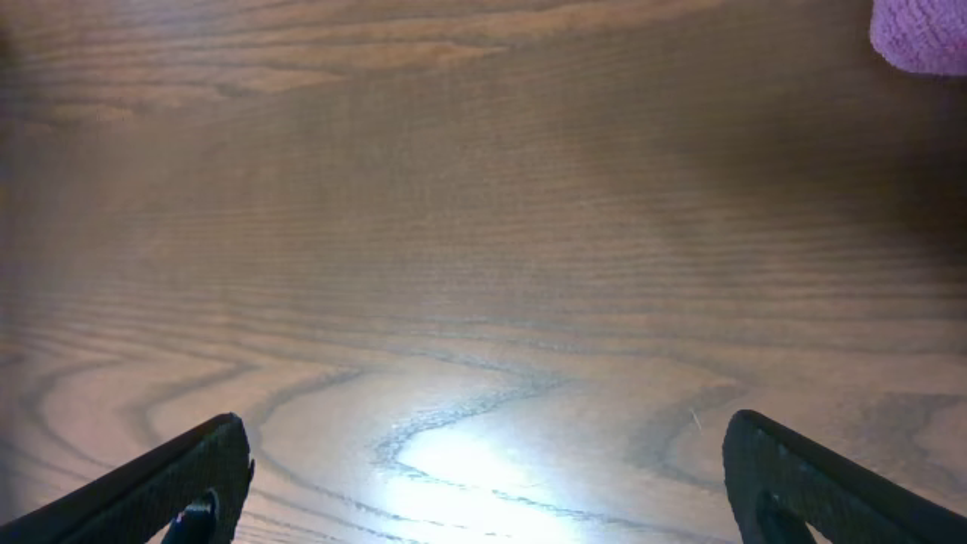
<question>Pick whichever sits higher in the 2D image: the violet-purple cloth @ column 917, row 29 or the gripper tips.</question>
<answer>the violet-purple cloth @ column 917, row 29</answer>
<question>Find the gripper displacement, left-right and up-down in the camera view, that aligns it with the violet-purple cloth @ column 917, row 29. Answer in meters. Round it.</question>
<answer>right by 0.17, up by 0.08</answer>
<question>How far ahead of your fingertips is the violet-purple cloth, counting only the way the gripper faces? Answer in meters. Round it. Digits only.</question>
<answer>0.15</answer>
